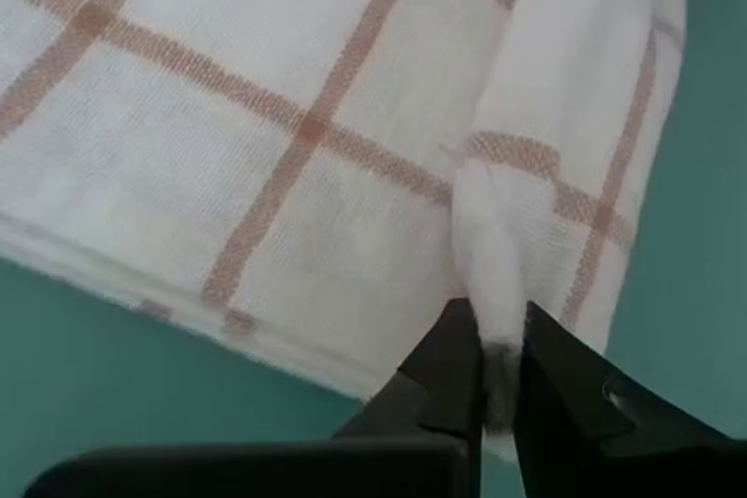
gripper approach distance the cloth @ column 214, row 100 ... 3.2 cm
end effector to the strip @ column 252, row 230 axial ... 2.1 cm
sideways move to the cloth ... 6.2 cm left
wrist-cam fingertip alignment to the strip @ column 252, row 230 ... 5.3 cm left, 1.4 cm up
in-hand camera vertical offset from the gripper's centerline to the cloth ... 4.1 cm up
